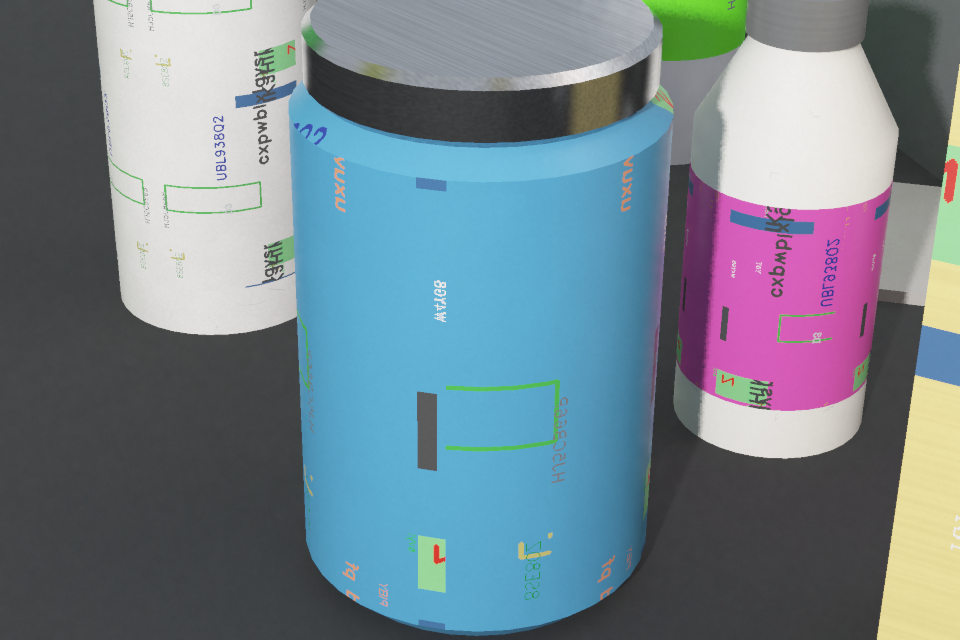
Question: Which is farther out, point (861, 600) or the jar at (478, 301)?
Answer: point (861, 600)

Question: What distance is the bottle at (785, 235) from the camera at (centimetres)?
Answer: 46.5

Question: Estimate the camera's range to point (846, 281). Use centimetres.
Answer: 47.5

